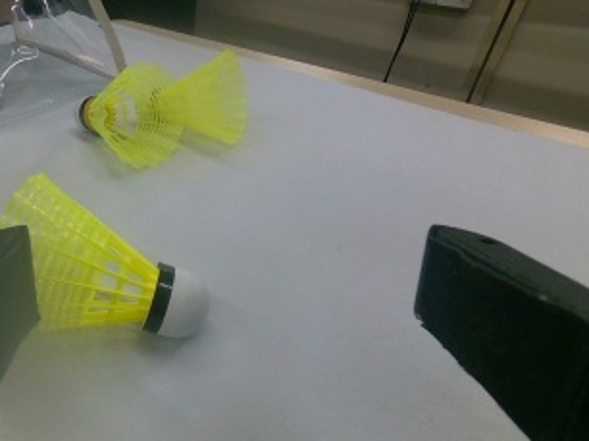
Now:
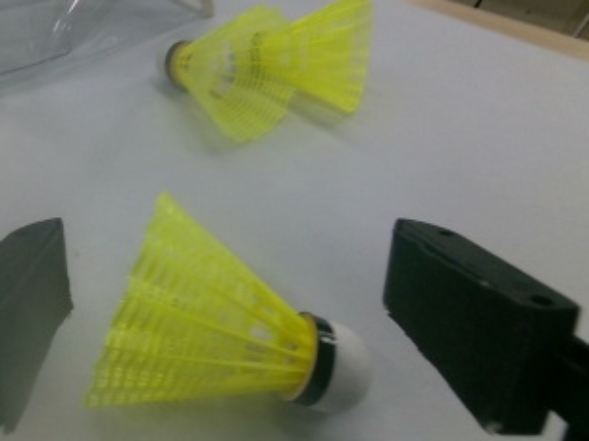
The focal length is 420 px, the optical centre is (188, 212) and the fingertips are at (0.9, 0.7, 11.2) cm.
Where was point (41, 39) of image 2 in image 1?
out of view
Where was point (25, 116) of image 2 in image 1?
out of view
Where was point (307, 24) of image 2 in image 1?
[189, 79]
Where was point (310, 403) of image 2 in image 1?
[156, 330]
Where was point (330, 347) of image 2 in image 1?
[168, 290]
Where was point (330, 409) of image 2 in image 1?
[173, 335]
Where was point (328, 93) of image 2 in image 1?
[211, 130]
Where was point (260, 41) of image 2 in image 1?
[155, 93]
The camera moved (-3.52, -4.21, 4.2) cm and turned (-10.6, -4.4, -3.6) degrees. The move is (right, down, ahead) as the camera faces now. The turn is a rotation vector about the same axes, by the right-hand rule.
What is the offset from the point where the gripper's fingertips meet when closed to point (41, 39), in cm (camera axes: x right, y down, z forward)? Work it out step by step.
In image 1: out of view, so can't triangulate
Estimated depth ≈ 29.8 cm
Right of the camera = (x - centre x) × depth / focal length = (41 - 188) × 29.8 / 420 = -10.4 cm
Down from the camera = (y - centre y) × depth / focal length = (39 - 212) × 29.8 / 420 = -12.3 cm
From the fingertips = (right, down, depth) - fingertips = (-10.4, -12.3, 29.8) - (0.9, 0.7, 11.2) = (-11.3, -13.0, 18.6) cm
Would the fingertips close on that exact spot? no
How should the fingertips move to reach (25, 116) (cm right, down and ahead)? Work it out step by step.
In image 1: out of view, so can't triangulate
Estimated depth ≈ 23.6 cm
Right of the camera = (x - centre x) × depth / focal length = (25 - 188) × 23.6 / 420 = -9.2 cm
Down from the camera = (y - centre y) × depth / focal length = (116 - 212) × 23.6 / 420 = -5.4 cm
From the fingertips = (right, down, depth) - fingertips = (-9.2, -5.4, 23.6) - (0.9, 0.7, 11.2) = (-10.1, -6.1, 12.4) cm
Would the fingertips close on that exact spot? no
